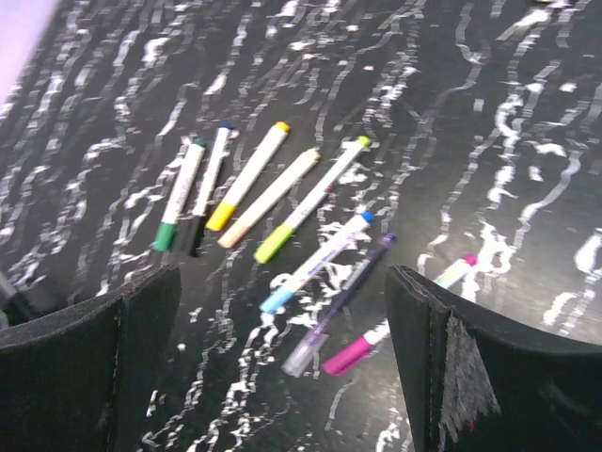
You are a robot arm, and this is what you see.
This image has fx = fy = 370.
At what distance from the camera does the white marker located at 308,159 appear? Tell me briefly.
33.2 cm, roughly.
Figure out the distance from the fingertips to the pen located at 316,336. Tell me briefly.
About 16.8 cm.
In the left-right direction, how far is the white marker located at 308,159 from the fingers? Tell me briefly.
From here, 1.7 cm to the right.
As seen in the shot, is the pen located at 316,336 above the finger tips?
No.
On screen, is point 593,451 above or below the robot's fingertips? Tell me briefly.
Point 593,451 appears below the robot's fingertips in the photo.
